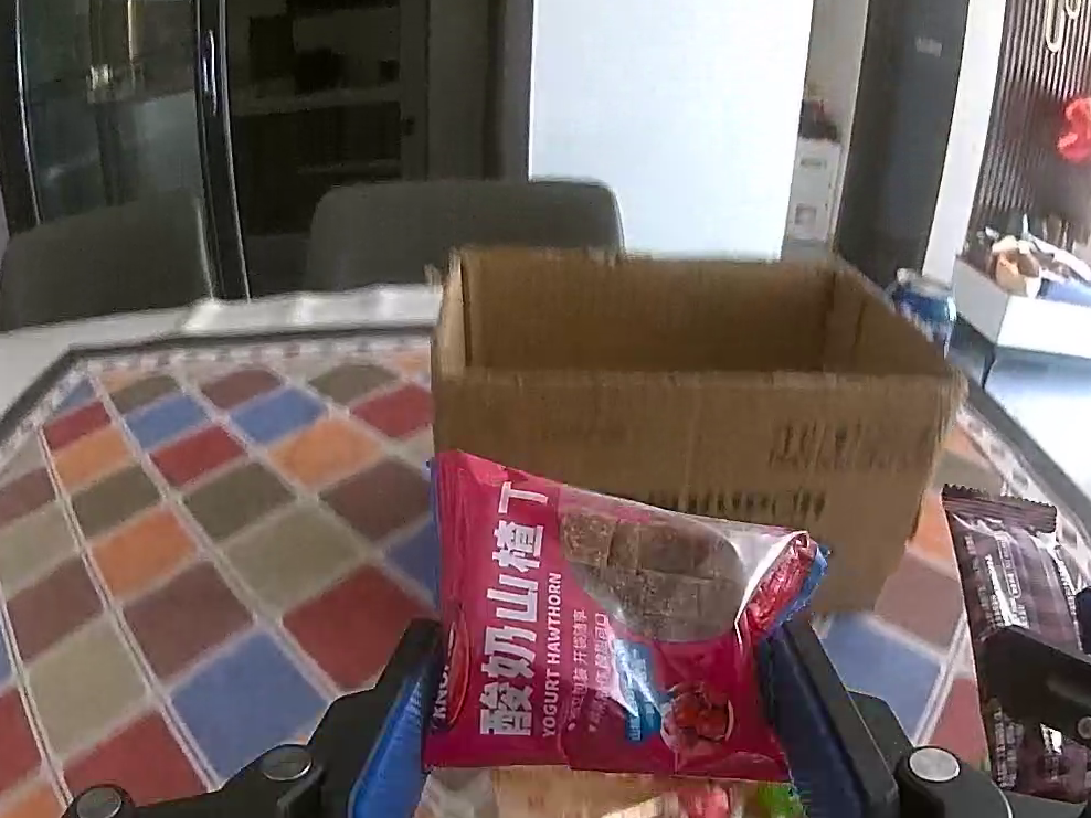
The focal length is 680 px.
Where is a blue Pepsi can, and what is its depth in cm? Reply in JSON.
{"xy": [920, 296], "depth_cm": 49.6}
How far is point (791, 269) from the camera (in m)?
0.38
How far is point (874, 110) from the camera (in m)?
3.03
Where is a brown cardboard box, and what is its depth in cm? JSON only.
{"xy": [699, 385], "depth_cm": 25.3}
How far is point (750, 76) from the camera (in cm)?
127.8
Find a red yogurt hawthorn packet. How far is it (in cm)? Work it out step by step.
Position in the image: (606, 629)
Opposite edges: (441, 609), (782, 621)
Size in the image = √((782 - 441)² + (621 - 609)²) = 341 px
True size ≈ 6.0 cm
Distance = focal length × true size / size in the image = 680 × 6.0 / 341 = 12.0 cm
